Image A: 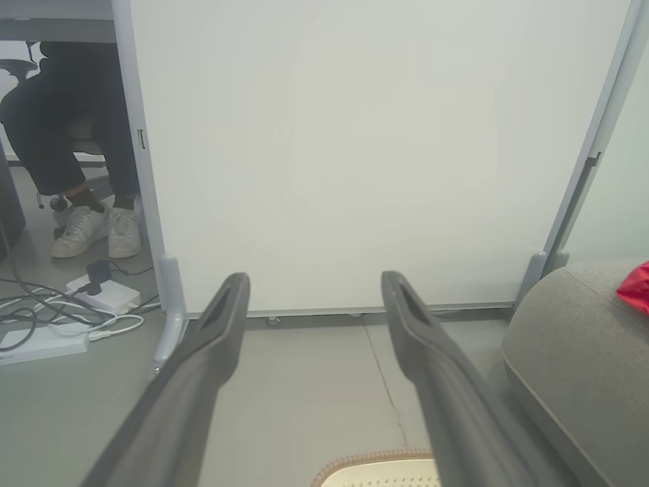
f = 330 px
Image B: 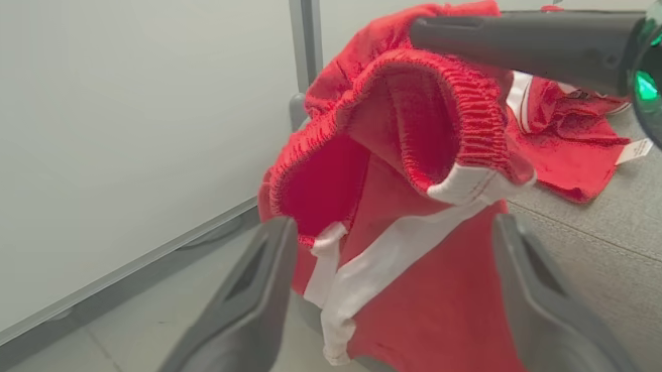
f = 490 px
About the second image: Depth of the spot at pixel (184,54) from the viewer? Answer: 75.8cm
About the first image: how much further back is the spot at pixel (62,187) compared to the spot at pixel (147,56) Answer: 56.1cm
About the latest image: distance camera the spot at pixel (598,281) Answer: 37.2cm
